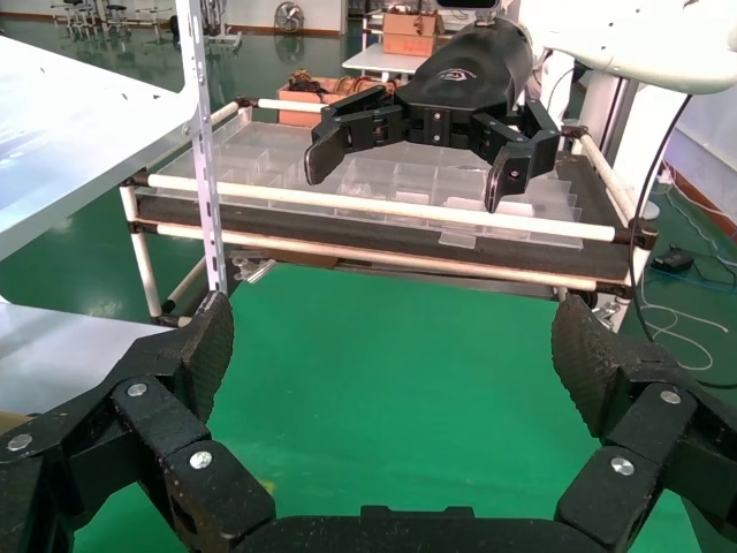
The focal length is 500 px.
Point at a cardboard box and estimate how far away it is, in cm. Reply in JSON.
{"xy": [412, 31], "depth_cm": 353.0}
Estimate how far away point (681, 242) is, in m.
2.576
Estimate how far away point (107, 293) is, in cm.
196.3
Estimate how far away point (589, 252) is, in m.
0.989
